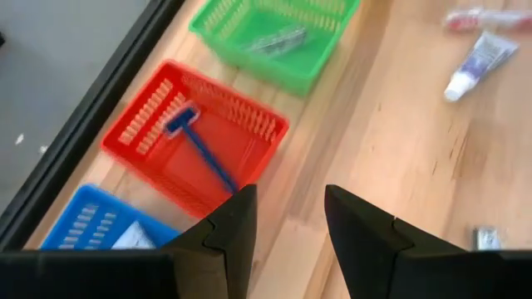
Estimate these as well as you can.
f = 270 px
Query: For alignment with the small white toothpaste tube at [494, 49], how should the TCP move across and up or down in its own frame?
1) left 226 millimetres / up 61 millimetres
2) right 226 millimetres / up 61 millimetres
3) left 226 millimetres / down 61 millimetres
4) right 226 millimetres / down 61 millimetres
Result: 2) right 226 millimetres / up 61 millimetres
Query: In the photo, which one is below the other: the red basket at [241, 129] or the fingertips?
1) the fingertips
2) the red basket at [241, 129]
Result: 1) the fingertips
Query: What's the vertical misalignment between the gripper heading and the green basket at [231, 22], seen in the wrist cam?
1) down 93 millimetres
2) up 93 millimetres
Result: 2) up 93 millimetres
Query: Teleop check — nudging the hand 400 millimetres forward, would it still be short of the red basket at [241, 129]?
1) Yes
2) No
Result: 2) No
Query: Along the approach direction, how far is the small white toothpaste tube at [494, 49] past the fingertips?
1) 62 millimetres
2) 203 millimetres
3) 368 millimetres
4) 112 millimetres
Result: 2) 203 millimetres
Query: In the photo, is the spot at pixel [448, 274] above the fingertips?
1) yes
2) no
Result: 2) no
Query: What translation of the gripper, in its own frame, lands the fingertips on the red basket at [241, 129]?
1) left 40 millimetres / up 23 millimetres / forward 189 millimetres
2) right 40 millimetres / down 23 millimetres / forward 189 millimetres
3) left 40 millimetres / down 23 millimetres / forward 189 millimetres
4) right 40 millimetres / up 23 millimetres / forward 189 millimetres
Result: 3) left 40 millimetres / down 23 millimetres / forward 189 millimetres
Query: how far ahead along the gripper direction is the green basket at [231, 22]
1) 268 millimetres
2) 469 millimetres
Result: 1) 268 millimetres
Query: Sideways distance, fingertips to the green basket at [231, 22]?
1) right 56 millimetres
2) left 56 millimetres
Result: 2) left 56 millimetres
